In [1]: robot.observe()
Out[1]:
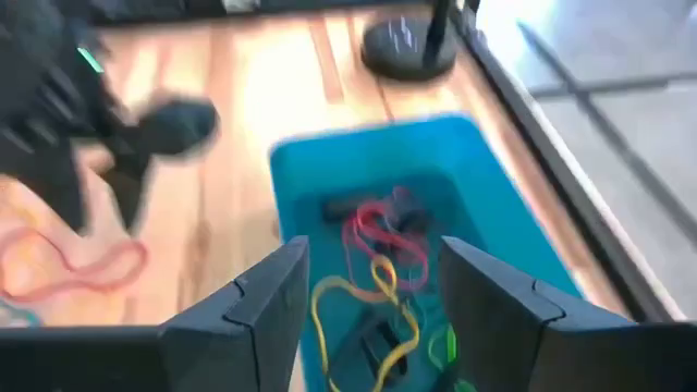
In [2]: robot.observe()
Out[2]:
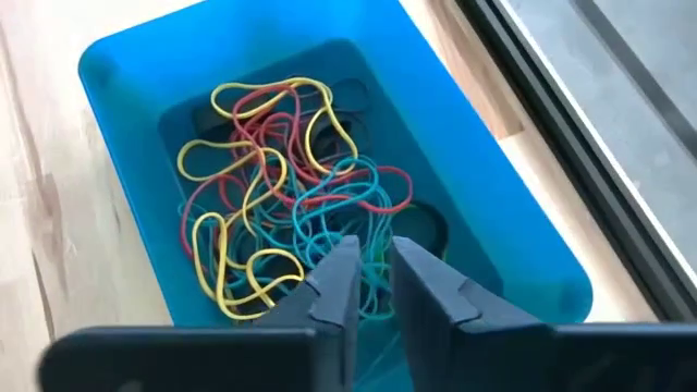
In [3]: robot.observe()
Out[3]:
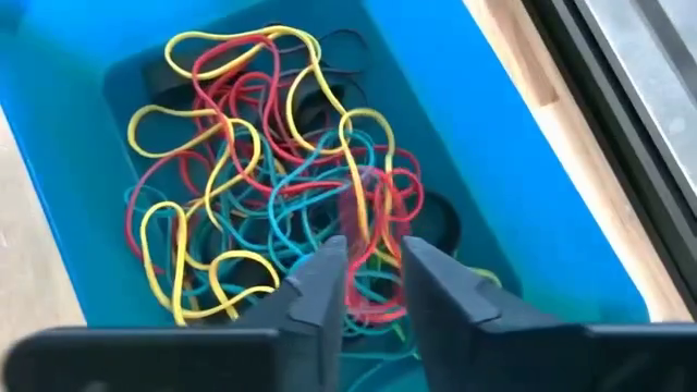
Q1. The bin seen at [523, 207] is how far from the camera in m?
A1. 0.170 m

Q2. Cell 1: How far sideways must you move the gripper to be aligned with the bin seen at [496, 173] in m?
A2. 0.113 m to the right

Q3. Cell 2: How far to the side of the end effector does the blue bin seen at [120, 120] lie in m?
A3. 0.145 m to the left

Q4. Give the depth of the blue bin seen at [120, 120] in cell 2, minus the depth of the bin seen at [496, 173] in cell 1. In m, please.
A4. -0.085 m

